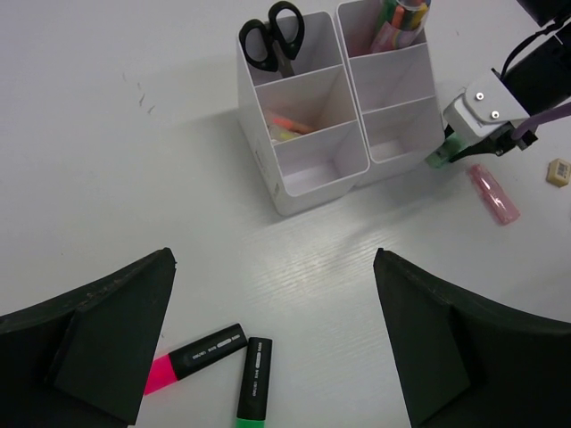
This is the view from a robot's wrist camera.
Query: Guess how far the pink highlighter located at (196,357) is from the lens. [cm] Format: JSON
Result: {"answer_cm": 33}
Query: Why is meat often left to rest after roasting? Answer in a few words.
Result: To help it keep its juices
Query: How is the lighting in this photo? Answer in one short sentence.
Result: The scene is evenly lit with soft shadows.
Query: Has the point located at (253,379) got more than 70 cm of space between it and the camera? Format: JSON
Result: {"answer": false}
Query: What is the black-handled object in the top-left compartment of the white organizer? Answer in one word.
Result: Scissors
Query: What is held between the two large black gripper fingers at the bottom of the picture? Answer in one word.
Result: Nothing
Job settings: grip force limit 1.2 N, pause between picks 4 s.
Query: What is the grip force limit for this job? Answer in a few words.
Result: 1.2 N
